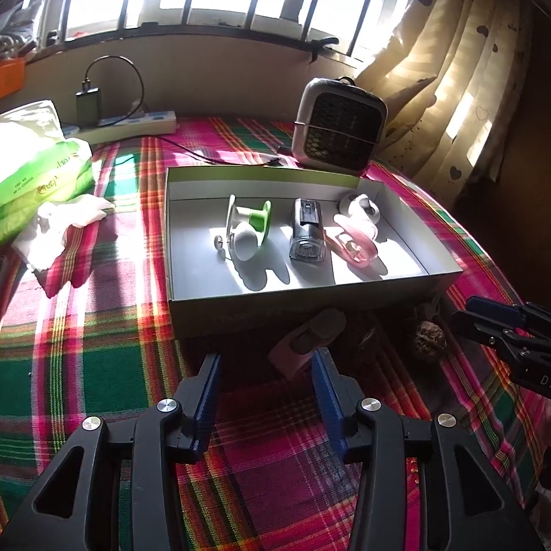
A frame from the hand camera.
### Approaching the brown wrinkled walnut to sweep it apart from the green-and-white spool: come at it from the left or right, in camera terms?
left

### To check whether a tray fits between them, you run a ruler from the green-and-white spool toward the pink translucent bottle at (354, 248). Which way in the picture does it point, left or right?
right

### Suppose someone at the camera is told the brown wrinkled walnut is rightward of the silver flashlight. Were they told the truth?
yes

